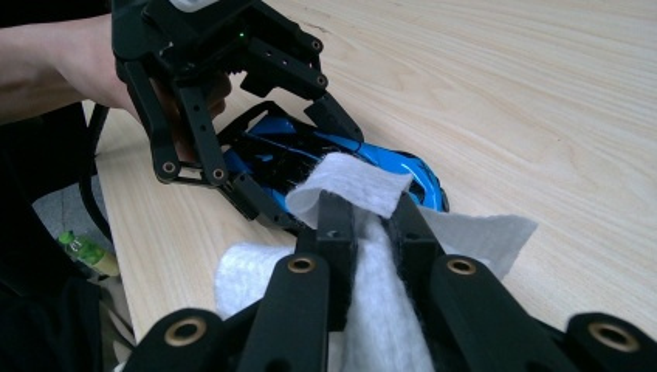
depth reading for the spot at pixel (439, 262): 7.1 cm
range the spot at pixel (502, 109) to the spot at pixel (363, 196): 17.2 cm
the spot at pixel (326, 290) depth from viewpoint: 6.3 cm
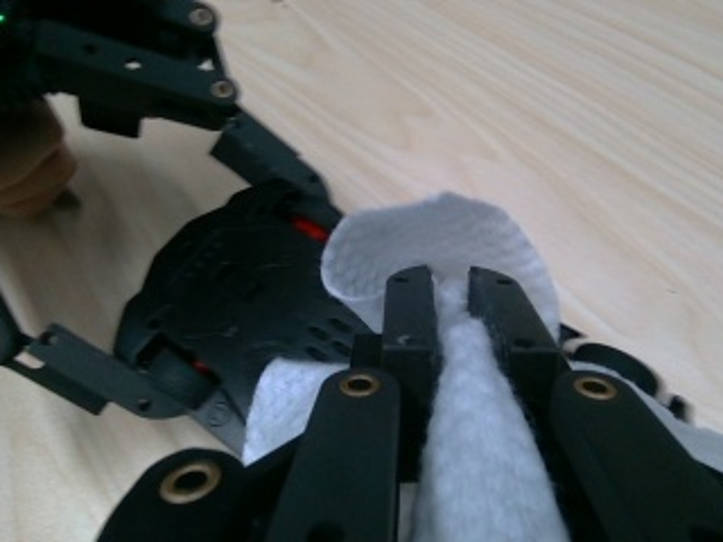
depth reading for the spot at pixel (351, 396): 6.8 cm
range the spot at pixel (351, 59) to the spot at pixel (493, 461): 22.6 cm
the spot at pixel (493, 461) depth from viewpoint: 6.2 cm
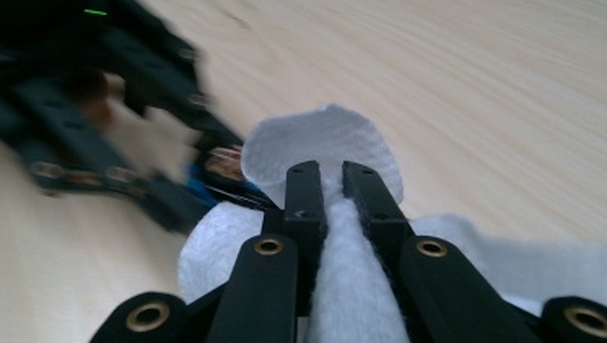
depth reading for the spot at pixel (379, 28): 31.3 cm
range the spot at pixel (74, 338) to the spot at pixel (275, 82): 19.8 cm
the spot at pixel (26, 156) depth from viewpoint: 11.4 cm
